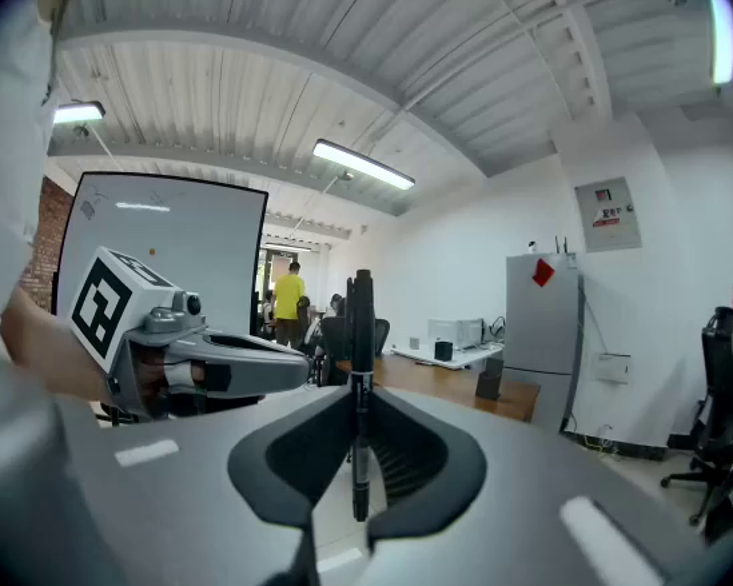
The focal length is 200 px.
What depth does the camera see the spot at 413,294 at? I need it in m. 3.08
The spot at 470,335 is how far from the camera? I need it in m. 1.61
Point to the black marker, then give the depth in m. 358,333, 0.10 m
